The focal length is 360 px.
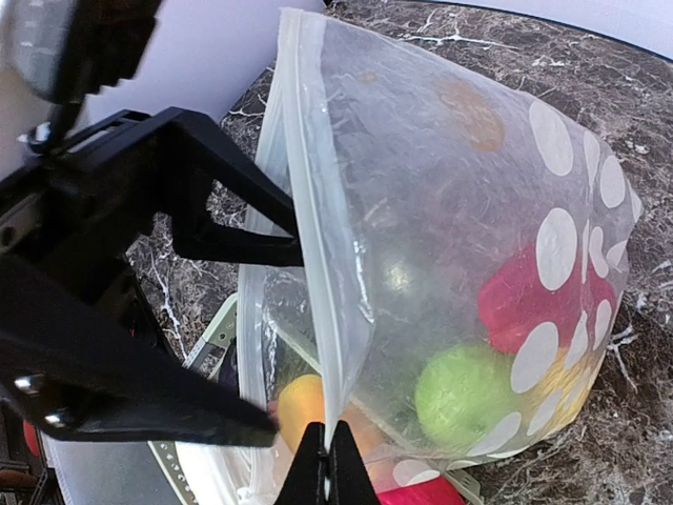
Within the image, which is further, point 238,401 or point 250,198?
point 250,198

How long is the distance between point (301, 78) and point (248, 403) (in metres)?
0.085

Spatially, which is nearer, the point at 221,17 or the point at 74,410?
the point at 74,410

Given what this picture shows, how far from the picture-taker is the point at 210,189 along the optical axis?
0.147 metres

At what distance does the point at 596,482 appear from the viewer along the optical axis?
194 mm

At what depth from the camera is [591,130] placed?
0.302 meters

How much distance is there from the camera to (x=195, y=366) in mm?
338

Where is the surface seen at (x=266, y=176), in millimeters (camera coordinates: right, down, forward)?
(-22, -29, 131)

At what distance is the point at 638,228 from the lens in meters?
0.249

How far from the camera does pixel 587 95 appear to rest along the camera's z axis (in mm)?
317

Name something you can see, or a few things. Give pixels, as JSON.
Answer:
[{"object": "zip-top bag", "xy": [442, 179]}]

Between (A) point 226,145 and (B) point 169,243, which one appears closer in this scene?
(A) point 226,145

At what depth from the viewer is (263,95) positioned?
61.8cm

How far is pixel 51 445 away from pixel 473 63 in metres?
1.102

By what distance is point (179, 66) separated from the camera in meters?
0.590

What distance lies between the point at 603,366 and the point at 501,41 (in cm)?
42.8

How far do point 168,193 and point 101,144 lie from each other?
42 millimetres

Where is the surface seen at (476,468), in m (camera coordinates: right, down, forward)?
(0.127, 0.182, 0.250)
